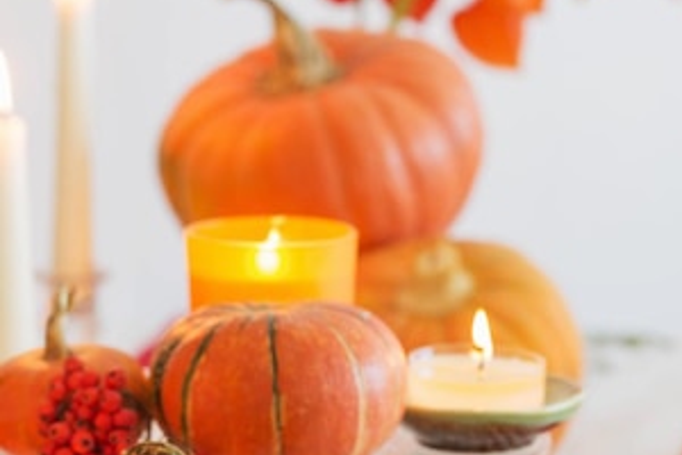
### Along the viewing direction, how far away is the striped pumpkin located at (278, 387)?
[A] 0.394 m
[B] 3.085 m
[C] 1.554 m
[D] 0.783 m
C

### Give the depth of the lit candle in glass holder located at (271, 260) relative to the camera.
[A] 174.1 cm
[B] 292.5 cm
A

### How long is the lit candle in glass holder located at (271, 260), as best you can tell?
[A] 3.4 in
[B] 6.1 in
A

